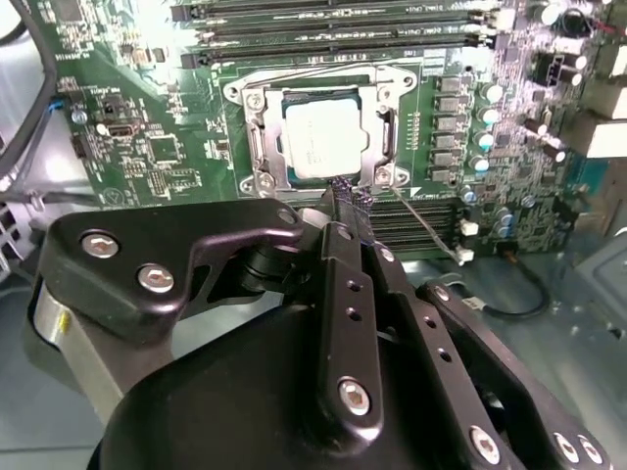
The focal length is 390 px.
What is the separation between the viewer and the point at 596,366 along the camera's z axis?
0.187 meters

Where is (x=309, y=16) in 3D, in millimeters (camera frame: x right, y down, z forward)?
(-1, -105, 187)

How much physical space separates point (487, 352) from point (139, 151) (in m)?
0.208

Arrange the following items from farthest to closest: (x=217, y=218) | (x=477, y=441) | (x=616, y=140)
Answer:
(x=616, y=140) → (x=217, y=218) → (x=477, y=441)

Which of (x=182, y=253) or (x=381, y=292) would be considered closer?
(x=182, y=253)

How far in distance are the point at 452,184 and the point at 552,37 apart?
8.9 centimetres

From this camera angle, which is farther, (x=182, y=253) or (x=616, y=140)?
(x=616, y=140)

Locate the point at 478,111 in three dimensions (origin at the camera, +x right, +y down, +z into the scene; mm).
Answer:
(92, -67, 213)

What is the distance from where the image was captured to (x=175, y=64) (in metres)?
0.201

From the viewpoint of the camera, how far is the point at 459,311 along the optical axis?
0.110 meters

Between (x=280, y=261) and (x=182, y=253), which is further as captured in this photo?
(x=280, y=261)

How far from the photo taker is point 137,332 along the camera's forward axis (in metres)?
0.068

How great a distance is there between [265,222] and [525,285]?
0.203 m

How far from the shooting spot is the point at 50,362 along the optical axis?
0.079m

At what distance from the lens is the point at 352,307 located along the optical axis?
0.084m

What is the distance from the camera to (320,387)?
0.062m

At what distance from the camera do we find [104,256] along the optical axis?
0.070 m

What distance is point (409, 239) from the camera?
25.7 centimetres

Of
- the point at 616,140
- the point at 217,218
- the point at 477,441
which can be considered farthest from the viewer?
the point at 616,140

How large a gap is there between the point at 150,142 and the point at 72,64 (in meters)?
0.053

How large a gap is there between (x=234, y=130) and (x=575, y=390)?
21.6cm

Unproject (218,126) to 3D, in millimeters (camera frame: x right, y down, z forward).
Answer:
(-52, -60, 219)

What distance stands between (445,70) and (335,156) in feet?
0.239
